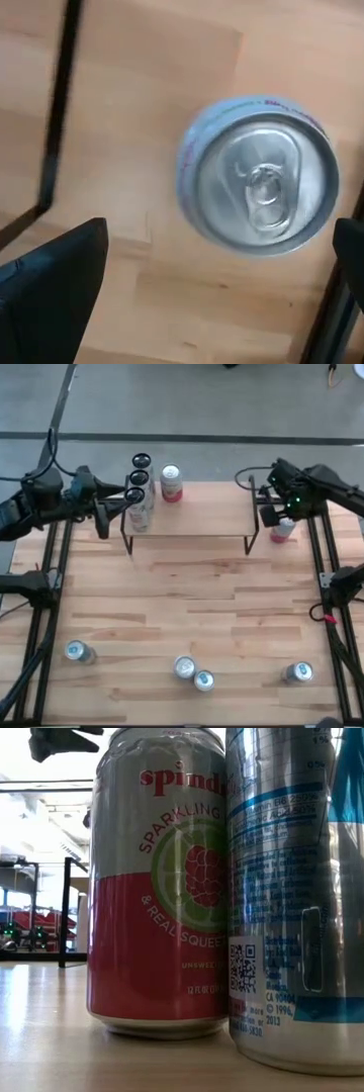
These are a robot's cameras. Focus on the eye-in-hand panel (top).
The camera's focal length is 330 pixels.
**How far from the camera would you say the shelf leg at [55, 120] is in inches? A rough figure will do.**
9

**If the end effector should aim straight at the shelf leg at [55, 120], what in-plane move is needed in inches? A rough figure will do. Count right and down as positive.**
(-4, -1)

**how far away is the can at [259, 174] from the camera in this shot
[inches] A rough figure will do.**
5

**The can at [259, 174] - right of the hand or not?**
yes

